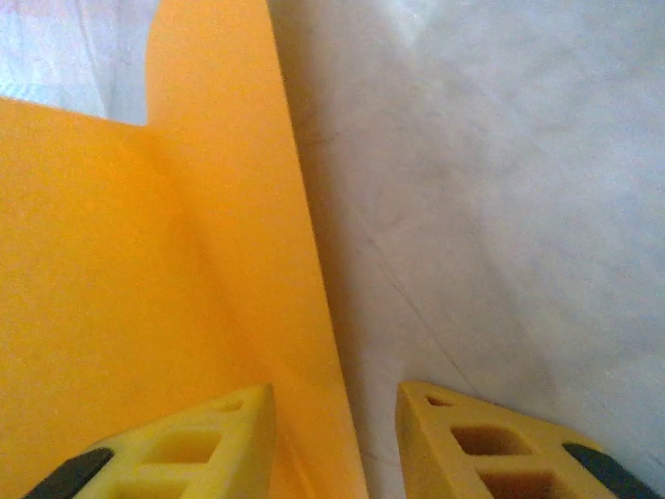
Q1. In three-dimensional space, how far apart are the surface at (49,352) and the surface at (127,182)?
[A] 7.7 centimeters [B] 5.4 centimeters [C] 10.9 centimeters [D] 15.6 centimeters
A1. B

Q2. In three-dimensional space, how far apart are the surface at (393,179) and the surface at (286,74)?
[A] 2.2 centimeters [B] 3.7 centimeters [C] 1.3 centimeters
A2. B

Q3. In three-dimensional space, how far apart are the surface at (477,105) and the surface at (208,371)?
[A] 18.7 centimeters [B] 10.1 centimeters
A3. B

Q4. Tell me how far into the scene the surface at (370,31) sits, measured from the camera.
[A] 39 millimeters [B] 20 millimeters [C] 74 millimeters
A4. C

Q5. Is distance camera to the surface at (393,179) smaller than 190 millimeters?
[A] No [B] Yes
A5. B

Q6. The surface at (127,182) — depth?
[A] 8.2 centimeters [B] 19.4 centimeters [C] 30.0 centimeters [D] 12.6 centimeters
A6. D

